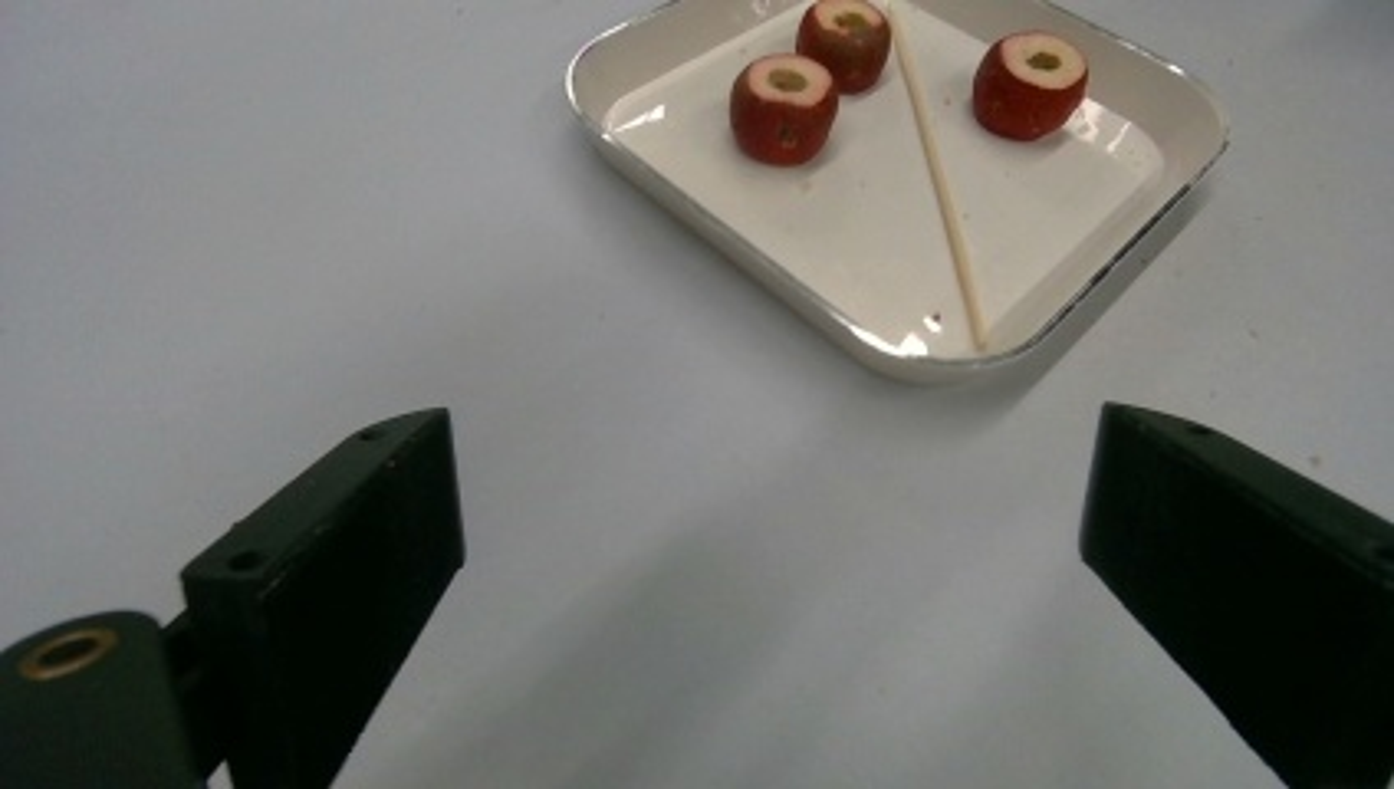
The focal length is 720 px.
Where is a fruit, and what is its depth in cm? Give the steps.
Pixel: (784, 106)
Edge pixels: (784, 54), (784, 166)
Size in pixels = 166 - 54 = 112 px
Physical size ≈ 3.1 cm
Distance = focal length · physical size / size in pixels = 720 · 3.1 / 112 = 19.9 cm
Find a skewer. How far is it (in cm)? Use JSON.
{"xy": [941, 189], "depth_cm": 20.2}
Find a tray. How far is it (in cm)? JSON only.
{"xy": [856, 231], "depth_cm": 19.4}
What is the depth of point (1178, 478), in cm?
7.7
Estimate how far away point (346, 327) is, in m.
0.17
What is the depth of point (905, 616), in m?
0.14
